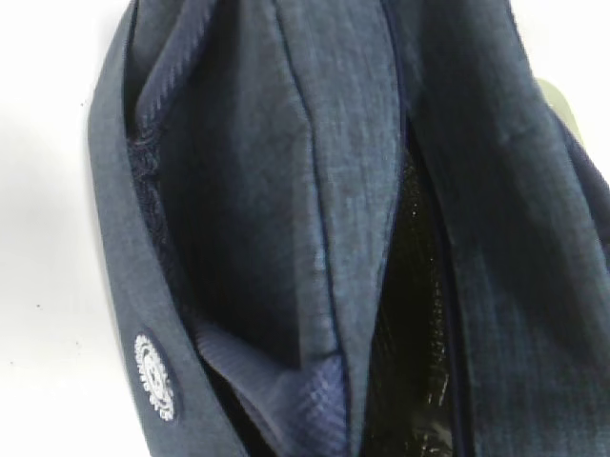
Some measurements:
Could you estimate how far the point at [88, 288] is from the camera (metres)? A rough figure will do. The camera is 0.27 m from the point at [88, 288].
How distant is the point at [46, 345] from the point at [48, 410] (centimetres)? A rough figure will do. I'd say 3 cm.
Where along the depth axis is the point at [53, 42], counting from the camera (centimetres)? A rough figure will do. Its depth is about 29 cm.
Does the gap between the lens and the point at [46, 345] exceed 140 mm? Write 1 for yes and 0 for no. 1
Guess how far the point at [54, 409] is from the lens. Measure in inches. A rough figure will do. 10 in, roughly.
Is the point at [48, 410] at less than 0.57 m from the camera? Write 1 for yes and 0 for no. 1
